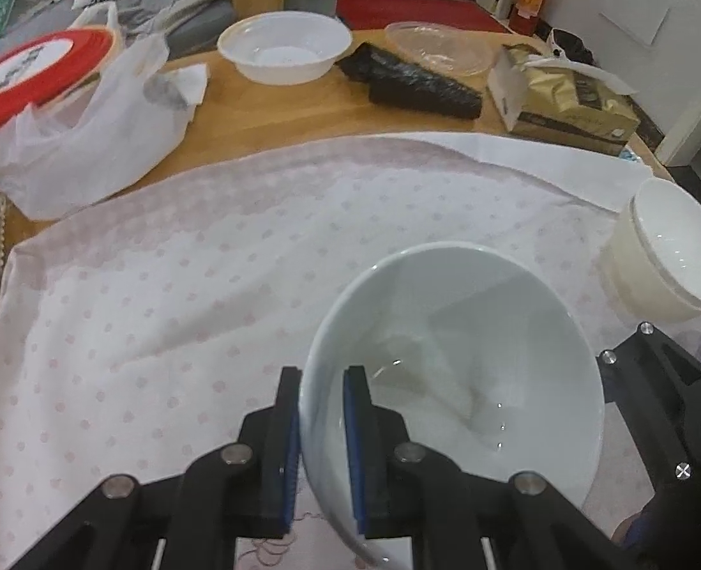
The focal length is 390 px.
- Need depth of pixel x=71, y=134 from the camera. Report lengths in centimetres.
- 18.1 centimetres.
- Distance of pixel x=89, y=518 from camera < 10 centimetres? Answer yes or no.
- Yes.
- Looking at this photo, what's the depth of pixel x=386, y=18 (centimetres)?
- 128.1 centimetres.
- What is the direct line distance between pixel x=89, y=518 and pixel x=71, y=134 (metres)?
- 0.224 metres.
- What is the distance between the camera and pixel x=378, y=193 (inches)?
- 10.8 inches.
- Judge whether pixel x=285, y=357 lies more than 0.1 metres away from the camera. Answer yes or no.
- Yes.
